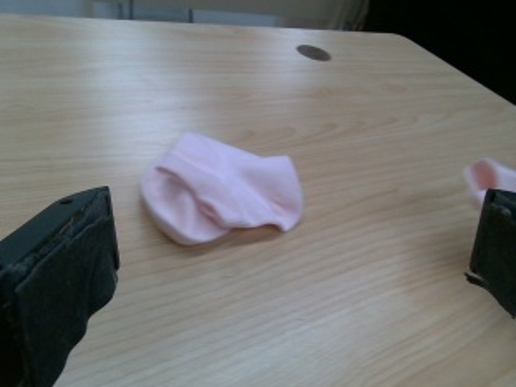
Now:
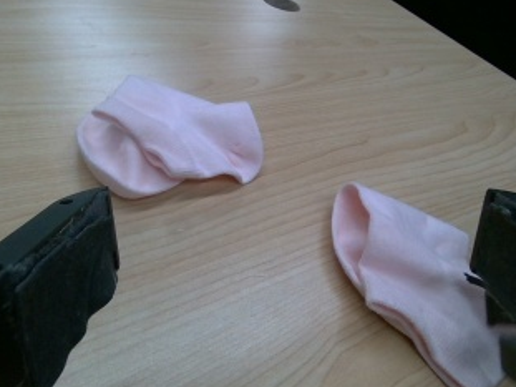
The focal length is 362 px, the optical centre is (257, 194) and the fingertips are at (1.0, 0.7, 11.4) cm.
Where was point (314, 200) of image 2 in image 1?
[349, 247]
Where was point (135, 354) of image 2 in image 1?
out of view
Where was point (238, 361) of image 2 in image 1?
out of view
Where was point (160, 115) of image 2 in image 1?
[211, 169]
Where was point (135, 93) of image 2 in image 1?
[189, 149]
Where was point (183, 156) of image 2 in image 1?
[233, 207]
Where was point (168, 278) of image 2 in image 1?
[221, 319]
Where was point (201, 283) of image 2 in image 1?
[250, 324]
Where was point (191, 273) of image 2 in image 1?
[241, 315]
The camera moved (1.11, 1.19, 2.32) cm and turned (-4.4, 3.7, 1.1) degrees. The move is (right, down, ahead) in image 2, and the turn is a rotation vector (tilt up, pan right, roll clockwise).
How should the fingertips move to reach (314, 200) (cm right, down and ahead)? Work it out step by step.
Same point in image 1: (349, 247)
Lens distortion: small
With the camera's turn undone = (349, 247) rotated by (4.4, -3.7, -1.1) degrees = (325, 217)
Disparity in y = 217 - 200 = 17 px
Pixels from centre = 217 - 194 = 23 px
Depth = (focal length · move down - pixels from centre · move ahead) / disparity = (362 · 1.19 - 23 · 2.32) / 17 = (430.78 - 53.36) / 17 = 377.42 / 17 = 22.2 cm
Right of the camera = (x - centre x) · depth / focal length = (314 - 257) · 22.2 / 362 = 3.5 cm
Down from the camera = (y - centre y) · depth / focal length = (200 - 194) · 22.2 / 362 = 0.4 cm
From the fingertips = (right, down, depth) - fingertips = (3.5, 0.4, 22.2) - (1.0, 0.7, 11.4) = (2.5, -0.3, 10.8) cm
Between the fingers? no
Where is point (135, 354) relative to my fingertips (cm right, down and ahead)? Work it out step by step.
Same point in image 1: out of view, so can't triangulate
Depth ≈ 13.7 cm
Right of the camera = (x - centre x) · depth / focal length = (135 - 257) · 13.7 / 362 = -4.6 cm
Down from the camera = (y - centre y) · depth / focal length = (354 - 194) · 13.7 / 362 = 6.1 cm
From the fingertips = (right, down, depth) - fingertips = (-4.6, 6.1, 13.7) - (1.0, 0.7, 11.4) = (-5.6, 5.4, 2.3) cm
Between the fingers? no
